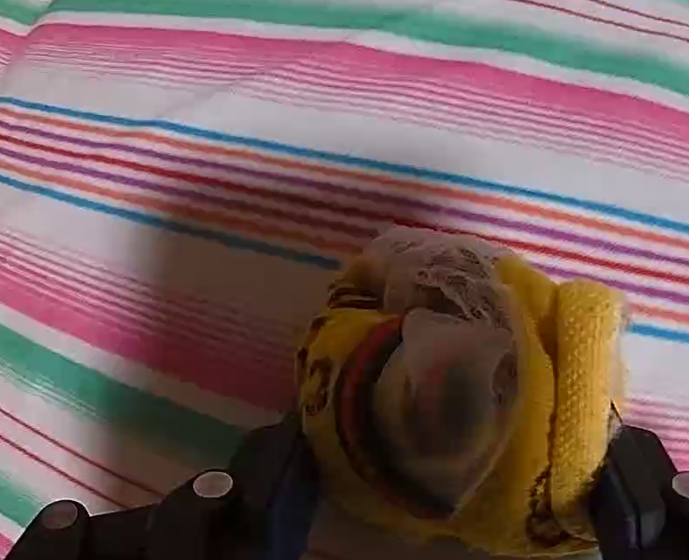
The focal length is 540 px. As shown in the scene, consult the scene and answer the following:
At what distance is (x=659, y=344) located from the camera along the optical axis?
0.118 metres

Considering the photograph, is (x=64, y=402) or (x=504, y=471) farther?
(x=64, y=402)

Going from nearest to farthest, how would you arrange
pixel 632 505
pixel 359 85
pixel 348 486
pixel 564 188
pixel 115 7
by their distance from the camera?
pixel 632 505
pixel 348 486
pixel 564 188
pixel 359 85
pixel 115 7

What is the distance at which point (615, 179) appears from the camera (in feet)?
0.432

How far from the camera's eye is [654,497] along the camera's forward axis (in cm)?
6.7

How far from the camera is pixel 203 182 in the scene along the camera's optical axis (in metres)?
0.156

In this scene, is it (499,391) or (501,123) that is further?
(501,123)

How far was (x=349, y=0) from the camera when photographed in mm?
166

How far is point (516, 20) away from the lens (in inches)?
5.98

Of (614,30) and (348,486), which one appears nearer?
(348,486)

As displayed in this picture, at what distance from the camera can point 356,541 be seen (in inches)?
4.70

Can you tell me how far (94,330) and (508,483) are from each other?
12.2 cm

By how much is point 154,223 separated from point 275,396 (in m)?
0.063

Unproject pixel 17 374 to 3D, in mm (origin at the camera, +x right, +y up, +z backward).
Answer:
(-107, -31, -151)

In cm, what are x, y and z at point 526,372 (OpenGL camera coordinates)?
(2.9, -1.5, -8.2)

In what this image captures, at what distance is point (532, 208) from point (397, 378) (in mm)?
72

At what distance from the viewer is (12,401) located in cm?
14.8

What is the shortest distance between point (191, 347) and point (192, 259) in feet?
0.081

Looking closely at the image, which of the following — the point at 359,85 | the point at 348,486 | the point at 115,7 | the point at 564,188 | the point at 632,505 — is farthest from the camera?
the point at 115,7

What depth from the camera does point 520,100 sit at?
0.144 meters

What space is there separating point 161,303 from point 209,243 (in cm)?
2.2

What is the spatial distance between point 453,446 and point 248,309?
75mm

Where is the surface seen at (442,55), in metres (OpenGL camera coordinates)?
(0.028, 0.068, -0.153)
